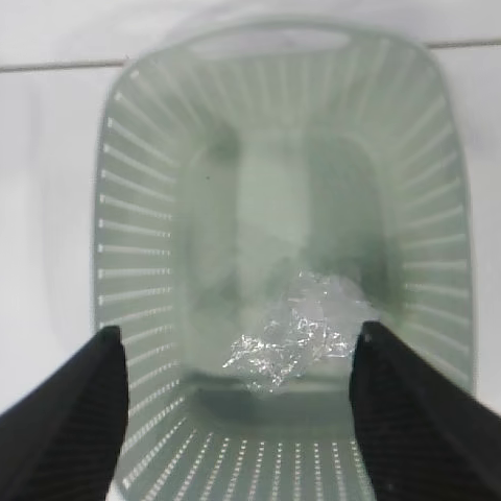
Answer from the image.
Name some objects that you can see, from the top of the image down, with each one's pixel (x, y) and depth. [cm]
1. green plastic basket: [235, 160], 31.0 cm
2. clear plastic wrapper: [317, 317], 26.0 cm

